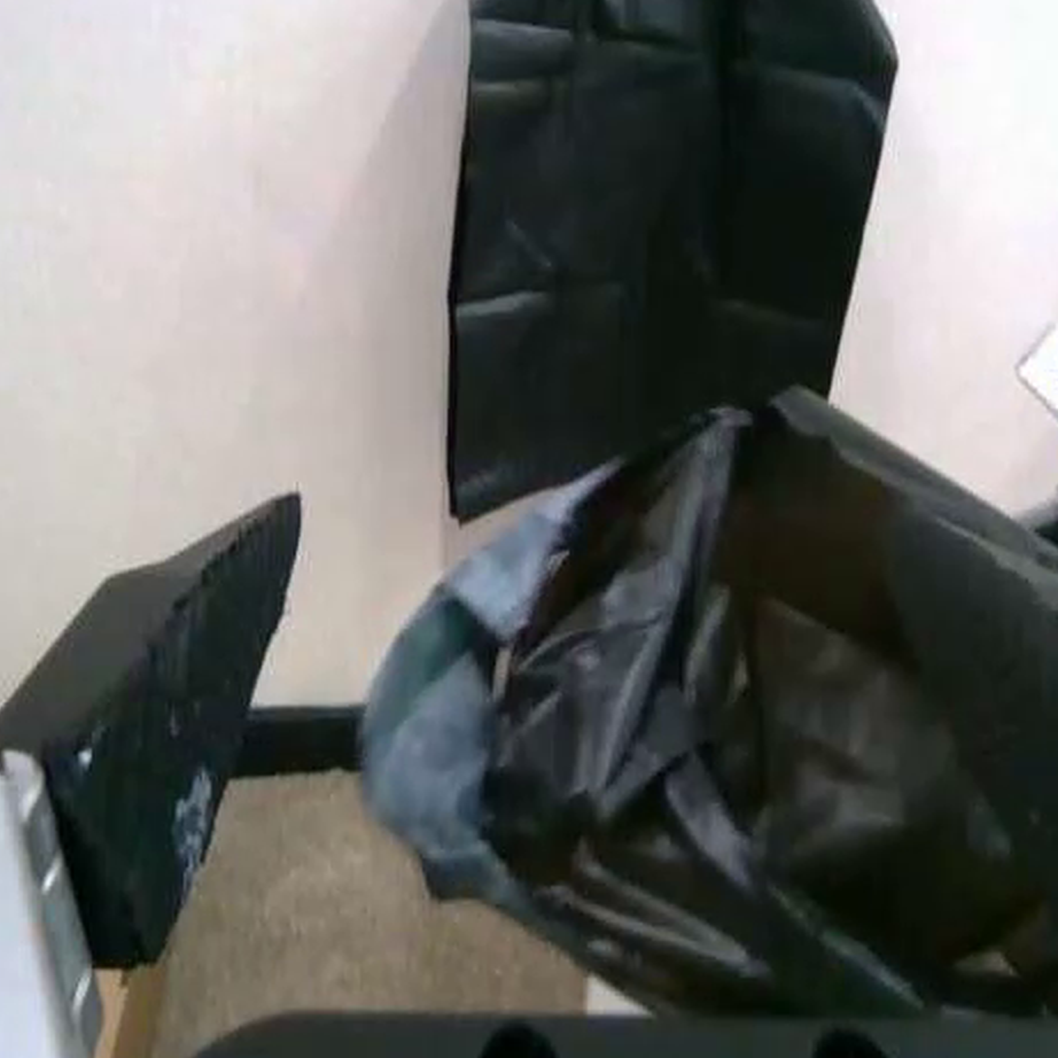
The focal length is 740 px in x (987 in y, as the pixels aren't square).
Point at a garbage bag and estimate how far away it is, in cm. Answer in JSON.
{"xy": [678, 122], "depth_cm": 50.0}
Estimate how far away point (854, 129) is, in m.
0.491
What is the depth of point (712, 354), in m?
0.555
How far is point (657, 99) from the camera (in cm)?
49.2
